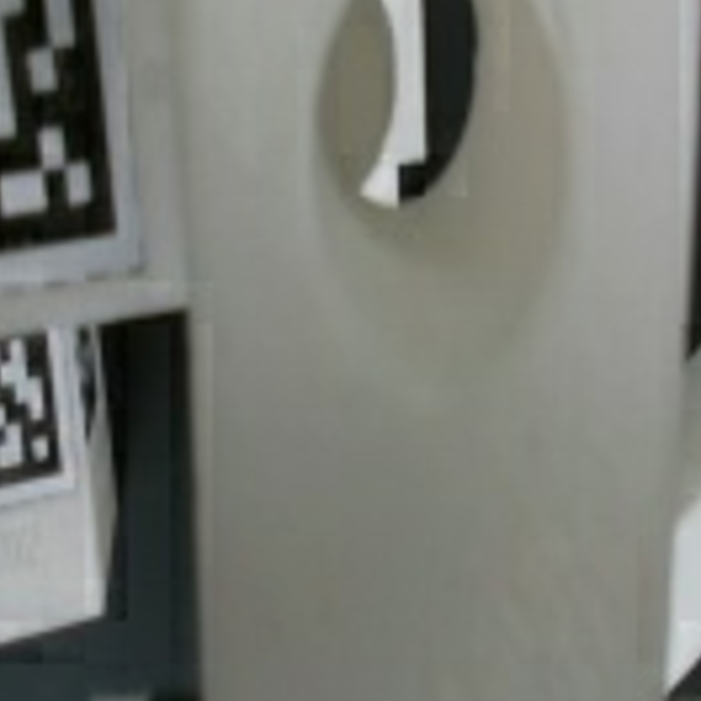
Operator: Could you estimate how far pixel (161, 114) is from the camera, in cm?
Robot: Approximately 9.5 cm
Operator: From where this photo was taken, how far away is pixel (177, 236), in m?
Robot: Approximately 0.098 m
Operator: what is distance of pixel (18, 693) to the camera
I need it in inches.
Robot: Approximately 8.6 in
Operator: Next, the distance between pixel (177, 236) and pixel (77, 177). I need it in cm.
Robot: Approximately 1.2 cm
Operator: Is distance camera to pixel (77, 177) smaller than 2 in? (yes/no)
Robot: No
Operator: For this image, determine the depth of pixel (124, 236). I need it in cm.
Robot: Approximately 9.7 cm
